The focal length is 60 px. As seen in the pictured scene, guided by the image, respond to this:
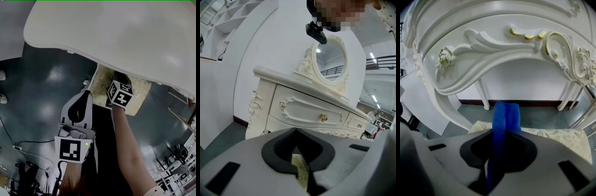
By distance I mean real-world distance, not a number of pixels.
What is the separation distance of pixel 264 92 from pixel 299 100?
0.120 meters

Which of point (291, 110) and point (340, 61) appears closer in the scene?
point (291, 110)

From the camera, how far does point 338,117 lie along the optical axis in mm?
266

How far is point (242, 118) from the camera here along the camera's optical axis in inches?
23.67

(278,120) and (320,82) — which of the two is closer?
(278,120)

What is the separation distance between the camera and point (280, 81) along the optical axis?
0.549 ft

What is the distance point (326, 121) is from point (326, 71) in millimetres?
607

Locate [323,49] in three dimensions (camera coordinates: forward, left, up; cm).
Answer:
(56.9, -30.9, 58.5)

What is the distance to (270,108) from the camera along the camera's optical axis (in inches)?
8.07

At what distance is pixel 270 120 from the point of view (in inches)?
8.32

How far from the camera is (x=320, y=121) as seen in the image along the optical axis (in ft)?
0.759

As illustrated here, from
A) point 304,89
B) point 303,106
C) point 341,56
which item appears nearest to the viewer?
point 304,89

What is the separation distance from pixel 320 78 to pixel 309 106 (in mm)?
501

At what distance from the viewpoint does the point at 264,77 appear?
0.157 m

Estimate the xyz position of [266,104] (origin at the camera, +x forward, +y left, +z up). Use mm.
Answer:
(197, 109, -24)

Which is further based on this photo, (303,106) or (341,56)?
(341,56)

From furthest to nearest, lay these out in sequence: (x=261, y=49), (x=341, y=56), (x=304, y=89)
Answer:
(x=341, y=56) → (x=261, y=49) → (x=304, y=89)

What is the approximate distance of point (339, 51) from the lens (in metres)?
0.600

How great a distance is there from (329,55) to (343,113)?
0.711 m

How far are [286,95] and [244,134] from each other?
850 mm

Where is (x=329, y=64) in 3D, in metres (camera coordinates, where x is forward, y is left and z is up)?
(0.630, -0.385, 0.404)

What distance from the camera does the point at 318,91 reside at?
17.6cm

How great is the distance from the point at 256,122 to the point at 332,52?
3.232ft
